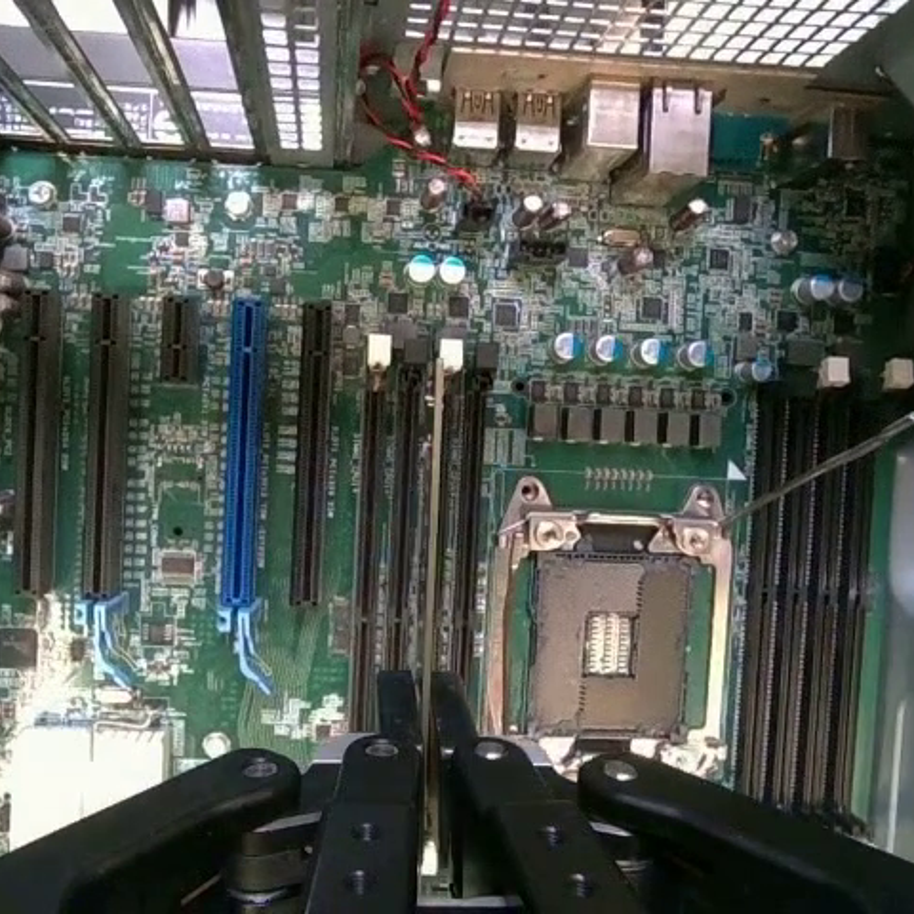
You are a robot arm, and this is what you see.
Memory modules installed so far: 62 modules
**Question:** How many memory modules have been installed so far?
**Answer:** So far, 62 modules have been installed.

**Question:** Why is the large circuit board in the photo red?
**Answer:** The circuit board is green, not red.

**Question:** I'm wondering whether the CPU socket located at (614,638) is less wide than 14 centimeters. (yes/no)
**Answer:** Yes.

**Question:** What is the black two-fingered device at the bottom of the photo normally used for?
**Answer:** Gripping and holding objects

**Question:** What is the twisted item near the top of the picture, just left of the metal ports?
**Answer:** It is a pair of twisted wires, one red and one dark.

